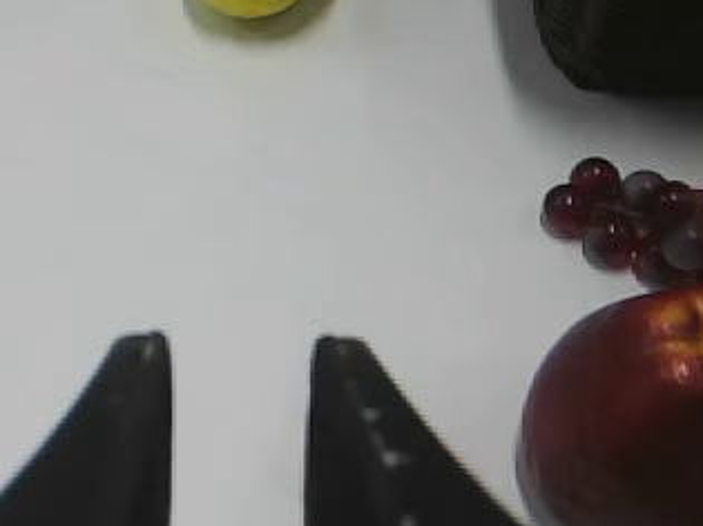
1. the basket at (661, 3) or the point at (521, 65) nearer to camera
the basket at (661, 3)
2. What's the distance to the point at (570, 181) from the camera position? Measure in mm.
around 410 mm
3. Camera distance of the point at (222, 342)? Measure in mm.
around 371 mm
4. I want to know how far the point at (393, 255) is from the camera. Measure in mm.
around 400 mm
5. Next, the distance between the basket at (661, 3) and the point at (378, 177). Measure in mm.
around 117 mm
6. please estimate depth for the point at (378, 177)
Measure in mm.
around 418 mm
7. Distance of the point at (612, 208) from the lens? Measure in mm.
around 401 mm
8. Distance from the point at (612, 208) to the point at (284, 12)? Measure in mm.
around 157 mm
